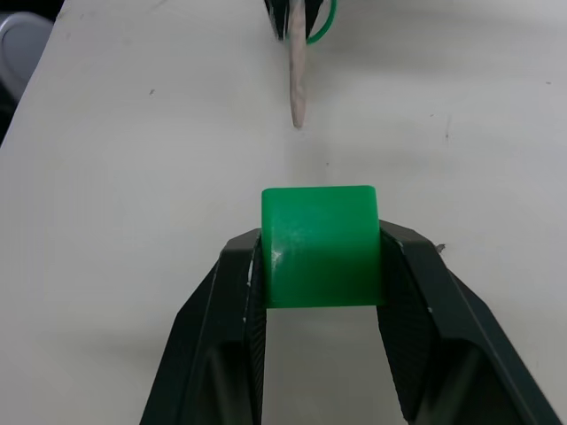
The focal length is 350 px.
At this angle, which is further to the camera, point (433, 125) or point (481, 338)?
point (433, 125)

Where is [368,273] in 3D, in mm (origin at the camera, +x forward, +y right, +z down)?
(79, 19, 14)

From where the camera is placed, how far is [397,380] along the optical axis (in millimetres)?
73

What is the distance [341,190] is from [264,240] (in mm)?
22

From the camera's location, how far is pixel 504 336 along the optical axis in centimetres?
6.1

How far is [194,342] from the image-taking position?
0.06 m

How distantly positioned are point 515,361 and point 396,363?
22 millimetres

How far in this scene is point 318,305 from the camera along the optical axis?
0.08 m

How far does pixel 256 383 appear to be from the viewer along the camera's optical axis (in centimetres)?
6.6

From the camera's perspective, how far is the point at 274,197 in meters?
0.09

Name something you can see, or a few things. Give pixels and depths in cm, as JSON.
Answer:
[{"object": "dark green cube", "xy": [319, 243], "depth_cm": 8.2}]

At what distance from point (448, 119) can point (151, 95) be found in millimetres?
128

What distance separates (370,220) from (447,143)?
82mm

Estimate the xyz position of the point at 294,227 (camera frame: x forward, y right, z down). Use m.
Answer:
(0.083, 0.003, 0.004)

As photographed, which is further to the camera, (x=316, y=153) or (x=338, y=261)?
(x=316, y=153)

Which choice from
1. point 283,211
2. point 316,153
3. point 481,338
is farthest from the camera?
point 316,153

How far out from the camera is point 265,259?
81 millimetres

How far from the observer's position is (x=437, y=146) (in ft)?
0.46
